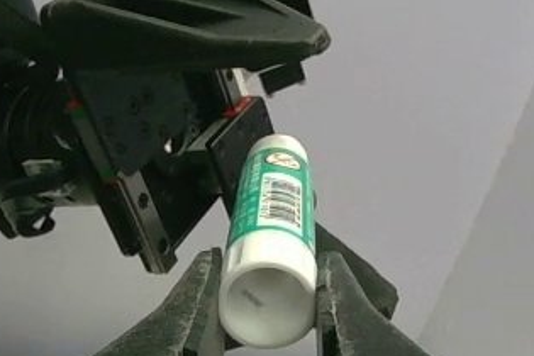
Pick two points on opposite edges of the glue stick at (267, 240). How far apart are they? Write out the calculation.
Physical size ≈ 1.8 cm
Endpoints: (229, 238), (315, 244)
Size in the image = √((315 - 229)² + (244 - 238)²) = 86 px
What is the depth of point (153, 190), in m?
0.257
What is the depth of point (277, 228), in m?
0.134
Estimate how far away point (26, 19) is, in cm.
26.4
